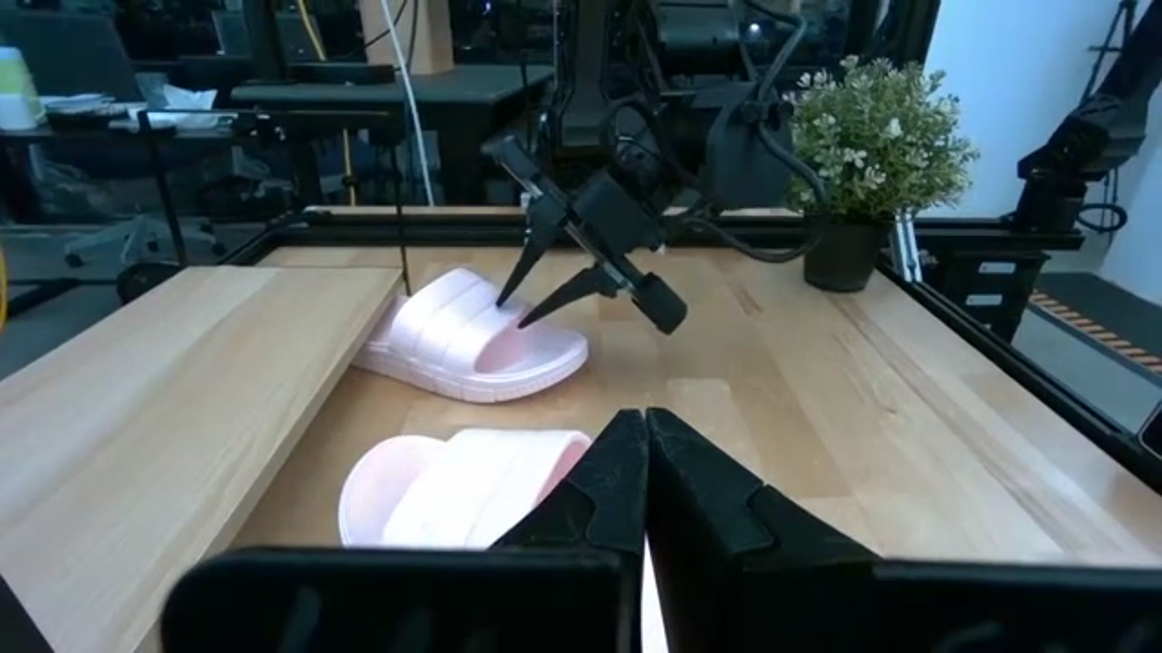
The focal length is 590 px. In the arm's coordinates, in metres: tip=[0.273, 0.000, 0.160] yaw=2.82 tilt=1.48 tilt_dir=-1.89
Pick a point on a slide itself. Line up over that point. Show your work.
Slide itself: at (449, 345)
Spot straight below the gripper: below the picture
Gap right in the picture ≈ -0.107 m
Gap up in the picture ≈ 0.287 m
Picture right, in the arm's axes = (cos(yaw), sin(yaw)) = (cos(2.82), sin(2.82)) = (-0.949, 0.316)
Picture up, in the arm's axes = (-sin(yaw), cos(yaw)) = (-0.316, -0.949)
Move = gap right × picture right + gap up × picture up = -0.107 × (-0.949, 0.316) + 0.287 × (-0.316, -0.949) = (0.011, -0.306) m
New position = tip + move = (0.273, 0.000) + (0.011, -0.306) = (0.284, -0.306) m
Distance to move = √(0.011² + (-0.306)²) = 0.306 m
Lined up to begin with (within 0.02 m)? 0.306 ≥ 0.02, so no
